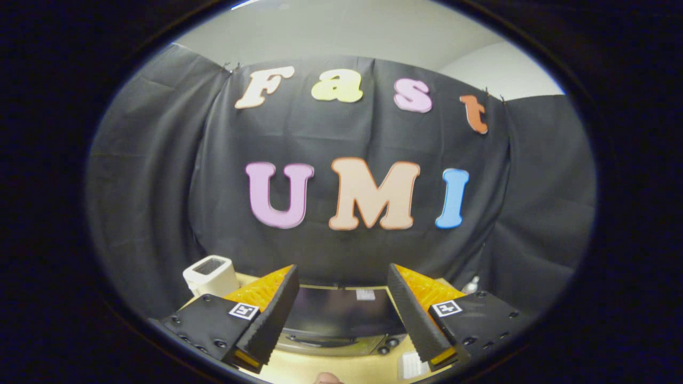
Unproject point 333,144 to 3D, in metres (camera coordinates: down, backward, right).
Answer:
(-0.236, -0.635, -0.043)

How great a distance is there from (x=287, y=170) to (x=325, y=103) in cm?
35.5

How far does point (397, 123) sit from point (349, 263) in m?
0.710

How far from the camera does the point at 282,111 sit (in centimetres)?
61.3

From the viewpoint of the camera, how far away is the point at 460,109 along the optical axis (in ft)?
2.096

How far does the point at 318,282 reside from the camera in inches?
28.31

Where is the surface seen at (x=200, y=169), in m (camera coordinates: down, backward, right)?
(-0.160, -0.614, -0.691)

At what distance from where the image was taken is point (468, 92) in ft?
2.056

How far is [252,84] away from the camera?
1.918ft

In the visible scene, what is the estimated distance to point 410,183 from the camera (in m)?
0.665

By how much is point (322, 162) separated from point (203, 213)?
2.130 ft

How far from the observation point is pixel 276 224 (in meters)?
0.670

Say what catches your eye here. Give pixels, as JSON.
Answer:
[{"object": "food", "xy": [327, 378]}, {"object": "toaster oven", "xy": [341, 320]}]

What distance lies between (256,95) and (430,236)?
3.616 feet

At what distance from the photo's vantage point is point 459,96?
0.629 m
